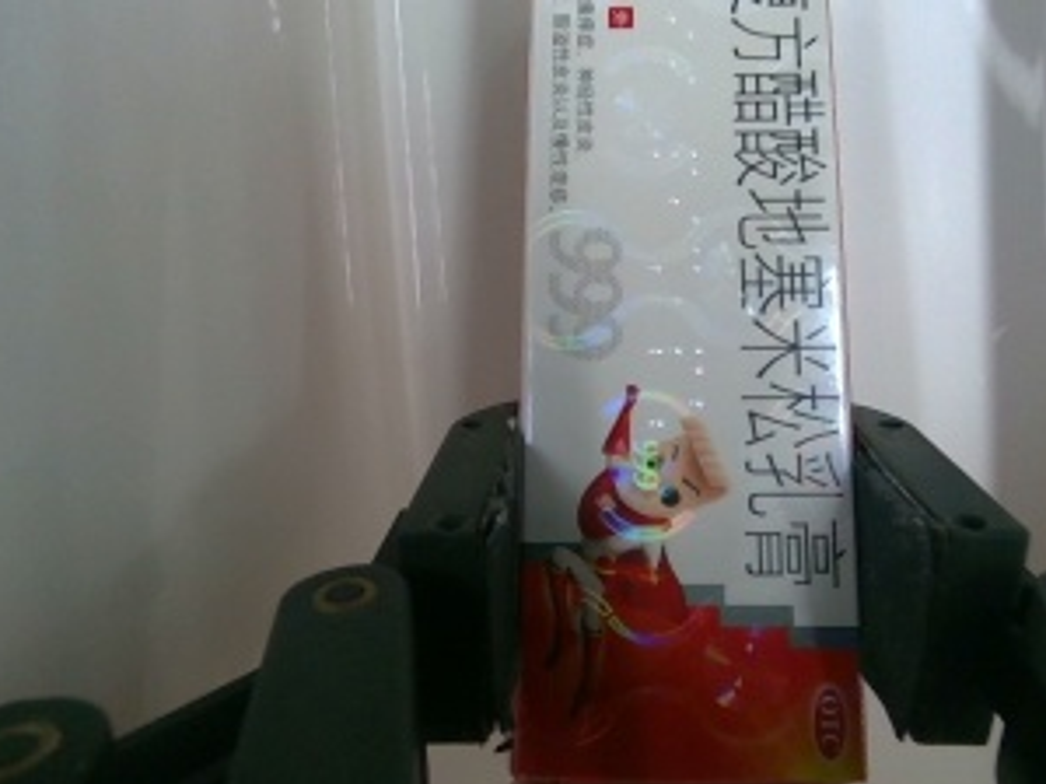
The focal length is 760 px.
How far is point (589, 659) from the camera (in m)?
0.086
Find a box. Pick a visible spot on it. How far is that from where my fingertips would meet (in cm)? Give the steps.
Where the fingertips would meet: pixel (671, 463), depth ≈ 11.2 cm
Box: pixel (687, 575), depth ≈ 8.8 cm
Forward = object depth - fingertip depth = 8.8 - 11.2 = -2.4 cm
Right of the fingertips ≈ 0.0 cm
Down from the fingertips ≈ 1.1 cm
Total distance = sqrt(forward^2 + right^2 + down^2) = sqrt((-2.4)^2 + 0.0^2 + 1.1^2) = 2.6 cm
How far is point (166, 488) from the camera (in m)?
0.168
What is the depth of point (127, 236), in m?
0.163
